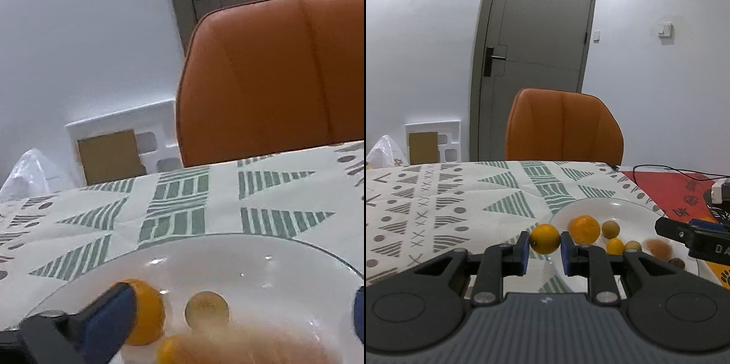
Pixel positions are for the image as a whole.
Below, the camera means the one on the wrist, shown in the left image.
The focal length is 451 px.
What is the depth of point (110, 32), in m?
1.569
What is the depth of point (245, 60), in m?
0.678
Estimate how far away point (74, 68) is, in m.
1.626
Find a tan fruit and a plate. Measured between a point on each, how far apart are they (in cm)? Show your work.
Tan fruit: pixel (207, 308), depth ~ 23.8 cm
Plate: pixel (290, 262), depth ~ 24.8 cm
Offset in the image plane ~ 5.2 cm
Depth offset = 24.8 - 23.8 = 1.0 cm
Distance = sqrt(offset in the image plane**2 + depth offset**2) = sqrt(5.2**2 + 1.0**2) = 5.3 cm
